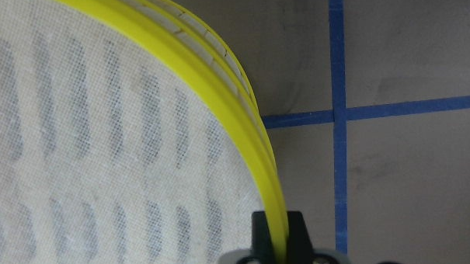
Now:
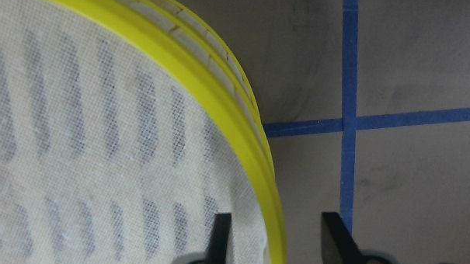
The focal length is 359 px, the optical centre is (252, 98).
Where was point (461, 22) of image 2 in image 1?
[441, 17]
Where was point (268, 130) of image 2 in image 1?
[265, 124]
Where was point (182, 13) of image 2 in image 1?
[184, 15]
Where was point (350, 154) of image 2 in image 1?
[342, 143]
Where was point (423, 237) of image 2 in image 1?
[415, 222]
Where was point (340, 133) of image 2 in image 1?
[332, 124]
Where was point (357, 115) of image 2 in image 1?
[347, 106]
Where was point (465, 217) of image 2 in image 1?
[455, 203]
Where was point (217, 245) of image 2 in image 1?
on the gripper
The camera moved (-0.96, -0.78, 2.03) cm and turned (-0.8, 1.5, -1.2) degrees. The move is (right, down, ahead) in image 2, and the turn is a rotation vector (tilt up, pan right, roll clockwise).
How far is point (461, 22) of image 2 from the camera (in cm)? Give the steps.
Same point in image 1: (441, 17)
Lens distortion: small
Corrected for the turn = (441, 17) rotated by (0.8, -1.5, 1.2) degrees = (431, 17)
Parallax in x = 431 - 461 = -30 px
Pixels from centre = 431 - 252 = 179 px
Depth = (focal length * move right - pixels from centre * move ahead) / parallax = (359 * (-0.96) - 179 * 2.03) / (-30) = (-344.64 - 363.37) / (-30) = -708.01 / (-30) = 23.6 cm
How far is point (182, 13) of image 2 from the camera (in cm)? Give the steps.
Same point in image 1: (184, 15)
Lens distortion: small
Corrected for the turn = (184, 15) rotated by (0.8, -1.5, 1.2) degrees = (176, 8)
Parallax in x = 176 - 182 = -6 px, too small to triangulate
Depth by eye: about 21.3 cm
